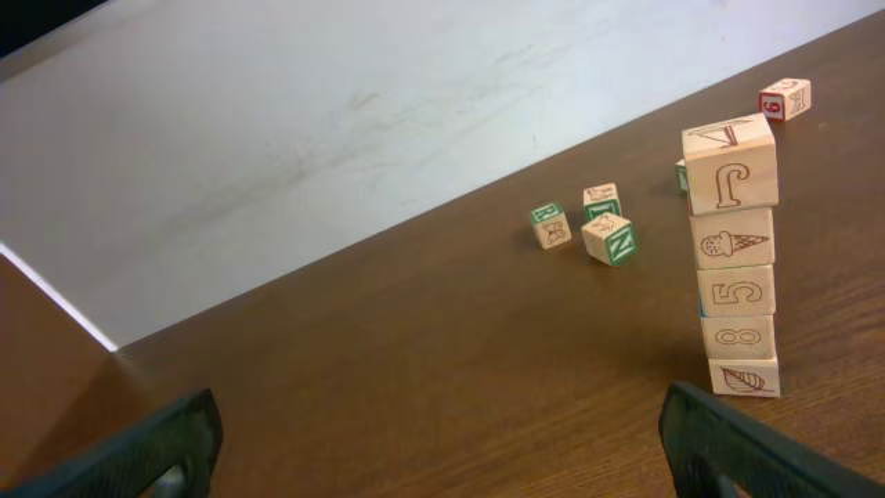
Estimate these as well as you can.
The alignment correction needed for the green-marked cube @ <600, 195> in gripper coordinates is 14.7 centimeters right and 6.7 centimeters down.
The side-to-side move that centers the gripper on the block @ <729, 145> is 11.3 centimeters right.
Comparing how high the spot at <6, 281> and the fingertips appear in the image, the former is higher.
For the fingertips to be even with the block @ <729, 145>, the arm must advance 10.5 centimeters.
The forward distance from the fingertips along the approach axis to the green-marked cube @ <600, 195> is 33.0 centimeters.
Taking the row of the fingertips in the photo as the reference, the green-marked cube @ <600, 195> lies above it.
